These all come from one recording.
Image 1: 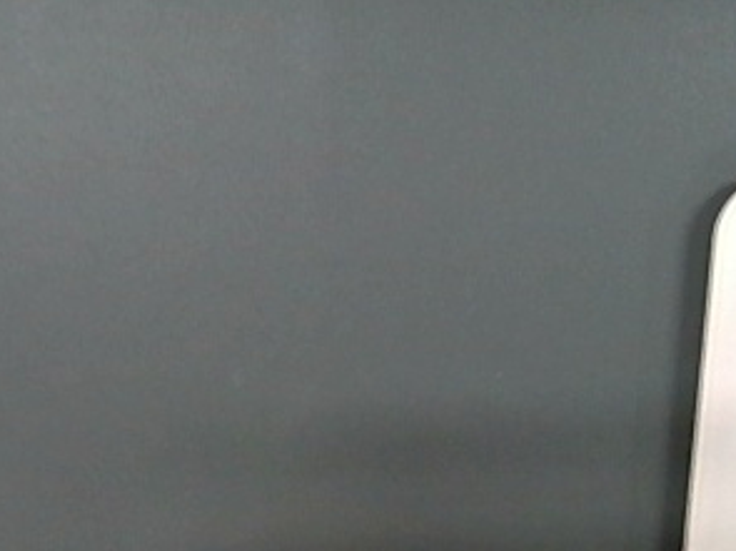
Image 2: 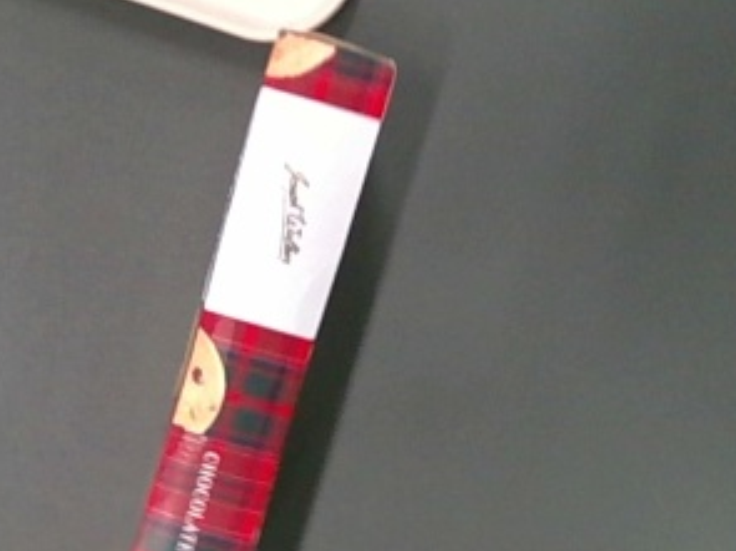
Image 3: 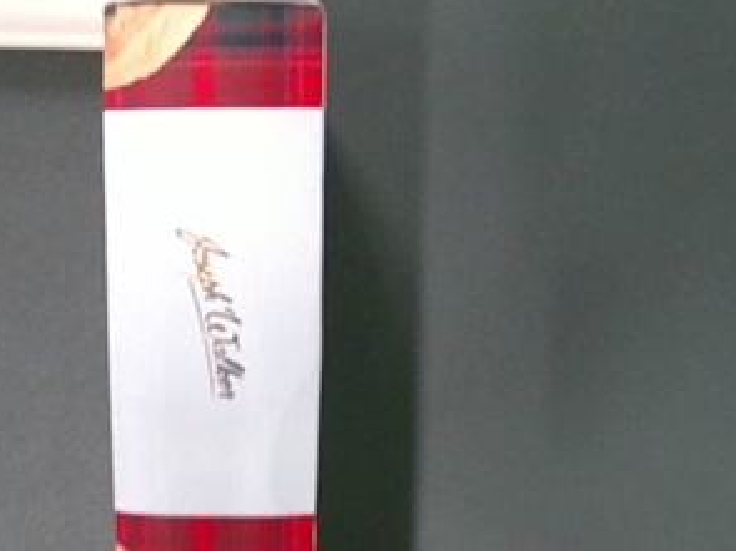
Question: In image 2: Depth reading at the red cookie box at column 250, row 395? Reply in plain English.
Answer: About 31.3 cm.

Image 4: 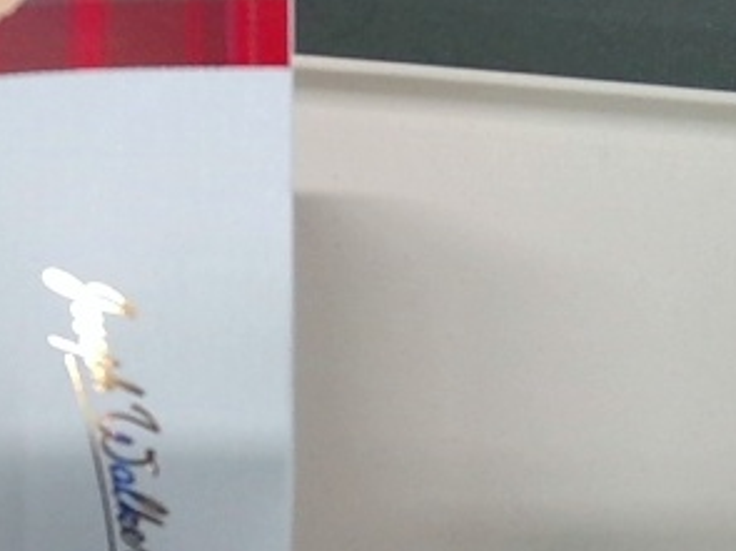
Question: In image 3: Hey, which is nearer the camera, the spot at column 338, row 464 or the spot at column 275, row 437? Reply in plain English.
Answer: The spot at column 275, row 437, I think.

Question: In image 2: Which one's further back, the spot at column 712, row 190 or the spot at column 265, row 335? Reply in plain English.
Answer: I think the spot at column 712, row 190.

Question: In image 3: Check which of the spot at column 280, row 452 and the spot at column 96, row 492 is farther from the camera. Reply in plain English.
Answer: I think the spot at column 96, row 492.

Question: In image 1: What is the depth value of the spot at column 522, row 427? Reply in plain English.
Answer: 54.0 cm or so.

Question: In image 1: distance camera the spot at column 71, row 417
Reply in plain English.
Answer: Estimated at 50.2 cm.

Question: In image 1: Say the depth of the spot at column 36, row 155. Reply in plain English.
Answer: That's 49.2 cm.

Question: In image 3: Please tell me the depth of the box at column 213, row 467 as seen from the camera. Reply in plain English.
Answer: I'd say 17.0 cm.

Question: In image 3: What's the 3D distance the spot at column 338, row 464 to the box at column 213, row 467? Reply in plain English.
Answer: Roughly 8.7 cm.

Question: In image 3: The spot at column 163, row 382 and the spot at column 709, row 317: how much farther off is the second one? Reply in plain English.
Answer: The spot at column 709, row 317 is 9.2 cm farther back.

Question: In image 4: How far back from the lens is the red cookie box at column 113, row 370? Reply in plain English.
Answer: It's about 10.2 cm away.

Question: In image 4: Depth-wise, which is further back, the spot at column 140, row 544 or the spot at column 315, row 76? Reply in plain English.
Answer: The spot at column 315, row 76 is the more distant one.

